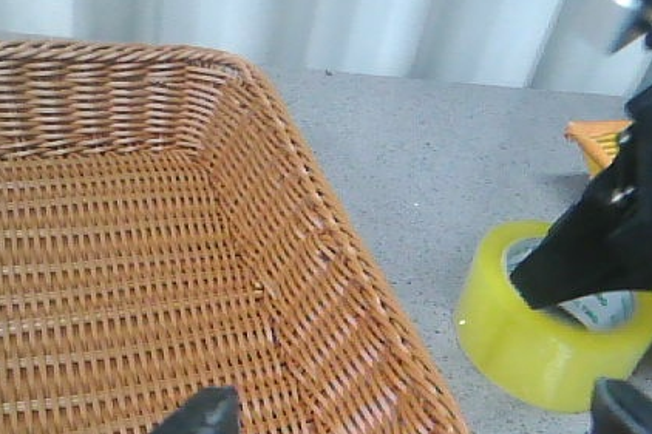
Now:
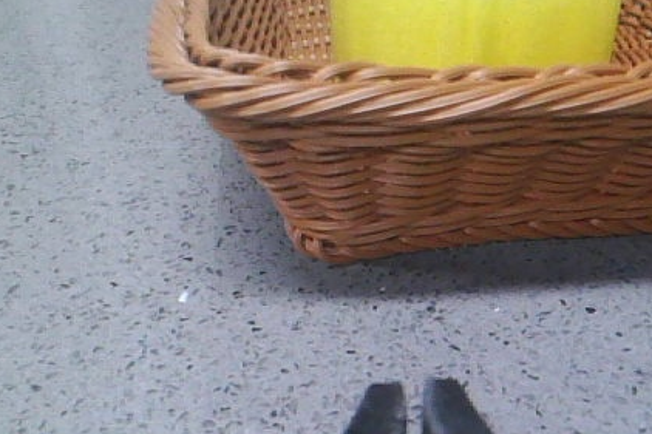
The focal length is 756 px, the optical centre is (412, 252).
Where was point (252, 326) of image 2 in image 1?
out of view
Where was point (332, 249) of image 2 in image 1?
out of view
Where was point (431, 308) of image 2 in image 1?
out of view
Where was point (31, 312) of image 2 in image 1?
out of view
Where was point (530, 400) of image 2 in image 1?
out of view
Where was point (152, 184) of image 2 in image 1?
out of view
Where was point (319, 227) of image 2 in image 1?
out of view
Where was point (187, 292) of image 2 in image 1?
out of view
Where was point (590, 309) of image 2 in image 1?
out of view
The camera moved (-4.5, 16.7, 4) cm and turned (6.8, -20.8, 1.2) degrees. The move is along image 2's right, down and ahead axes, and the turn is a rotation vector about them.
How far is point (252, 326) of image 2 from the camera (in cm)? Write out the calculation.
Match in image 1: out of view, so can't triangulate
Depth by eye ≈ 20.5 cm
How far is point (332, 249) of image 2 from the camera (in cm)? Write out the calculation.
Match in image 1: out of view, so can't triangulate
Depth by eye ≈ 22.8 cm
